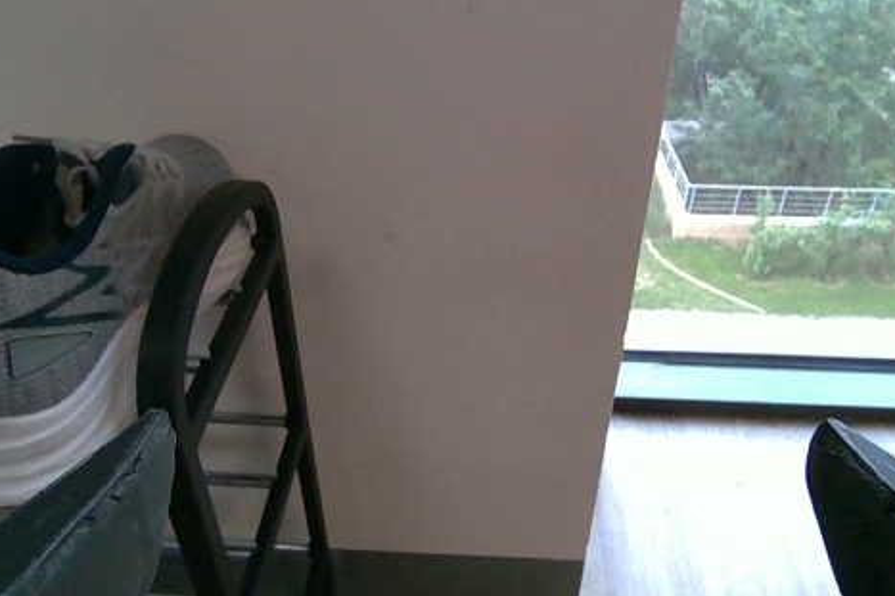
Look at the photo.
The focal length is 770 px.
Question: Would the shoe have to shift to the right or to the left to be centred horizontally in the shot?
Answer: right

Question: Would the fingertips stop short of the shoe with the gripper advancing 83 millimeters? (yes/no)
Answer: yes

